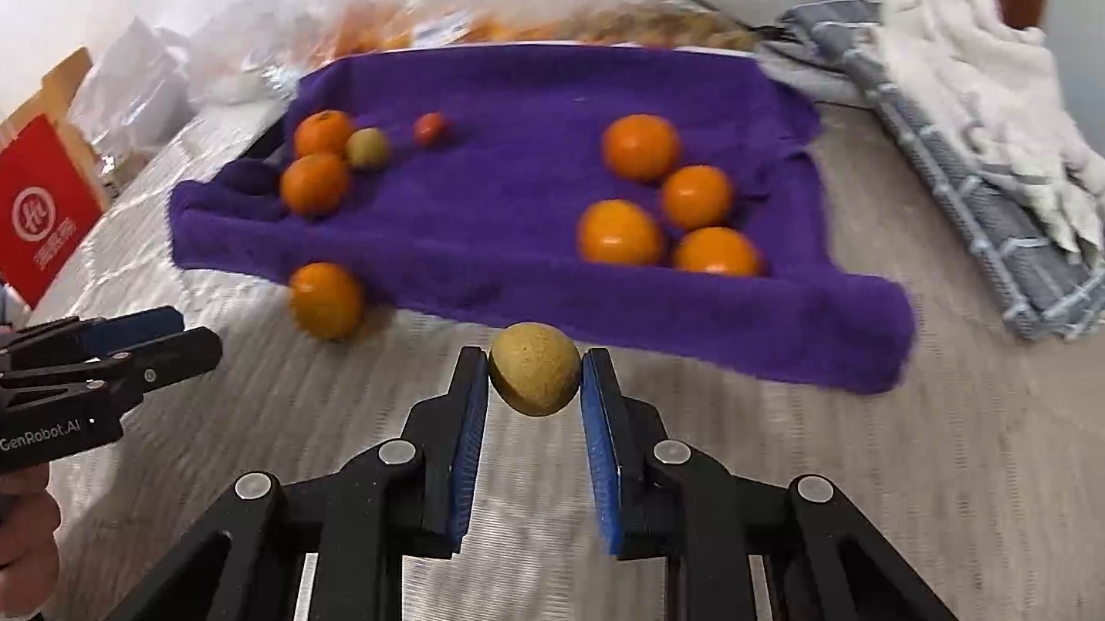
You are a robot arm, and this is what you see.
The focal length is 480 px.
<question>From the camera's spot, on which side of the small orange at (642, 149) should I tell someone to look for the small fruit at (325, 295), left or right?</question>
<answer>Left.</answer>
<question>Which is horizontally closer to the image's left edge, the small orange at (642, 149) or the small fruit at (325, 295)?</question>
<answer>The small fruit.</answer>
